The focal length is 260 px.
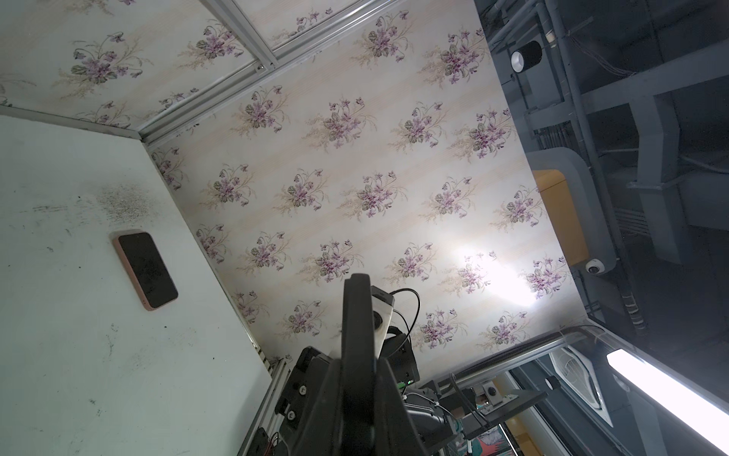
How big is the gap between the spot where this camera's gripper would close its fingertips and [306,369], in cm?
20.3

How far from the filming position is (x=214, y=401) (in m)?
0.546

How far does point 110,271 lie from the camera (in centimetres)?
45.9

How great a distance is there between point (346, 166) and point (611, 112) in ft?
8.028

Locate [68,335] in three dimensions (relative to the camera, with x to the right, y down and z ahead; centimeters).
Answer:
(-41.9, 14.9, 36.9)

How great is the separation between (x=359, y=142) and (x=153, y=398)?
0.681 meters

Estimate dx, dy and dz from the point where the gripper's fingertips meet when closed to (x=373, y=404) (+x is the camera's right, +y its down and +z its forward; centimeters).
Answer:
(0.5, -0.2, -2.0)

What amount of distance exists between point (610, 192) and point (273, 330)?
9.065 feet

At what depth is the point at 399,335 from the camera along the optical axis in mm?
343

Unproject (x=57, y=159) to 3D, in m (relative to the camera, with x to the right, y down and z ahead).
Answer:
(-0.535, -0.109, 0.453)

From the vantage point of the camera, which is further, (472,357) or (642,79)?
(642,79)

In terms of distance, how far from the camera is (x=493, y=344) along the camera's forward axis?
828mm

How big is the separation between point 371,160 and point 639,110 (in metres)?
2.122

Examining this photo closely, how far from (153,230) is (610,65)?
2.915m

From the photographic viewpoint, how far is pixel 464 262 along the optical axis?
79.6 centimetres

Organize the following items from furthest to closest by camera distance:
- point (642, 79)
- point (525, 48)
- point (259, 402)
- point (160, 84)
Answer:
point (525, 48) → point (642, 79) → point (259, 402) → point (160, 84)

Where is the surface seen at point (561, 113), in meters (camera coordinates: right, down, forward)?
(1.717, -0.888, 2.173)

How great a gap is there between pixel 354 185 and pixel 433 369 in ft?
2.035

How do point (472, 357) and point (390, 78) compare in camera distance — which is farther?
point (472, 357)

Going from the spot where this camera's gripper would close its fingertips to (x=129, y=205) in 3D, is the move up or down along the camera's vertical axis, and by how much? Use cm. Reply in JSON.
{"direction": "up", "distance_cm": 8.9}

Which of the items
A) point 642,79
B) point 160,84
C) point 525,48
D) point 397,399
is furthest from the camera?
point 525,48

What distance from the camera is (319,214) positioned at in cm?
77.5

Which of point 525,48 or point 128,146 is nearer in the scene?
point 128,146

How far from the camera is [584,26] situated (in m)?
1.979

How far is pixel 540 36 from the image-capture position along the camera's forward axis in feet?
6.870

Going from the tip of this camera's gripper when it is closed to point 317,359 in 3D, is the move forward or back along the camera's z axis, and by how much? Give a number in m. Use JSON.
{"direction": "forward", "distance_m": 0.151}

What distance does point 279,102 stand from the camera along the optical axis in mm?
715
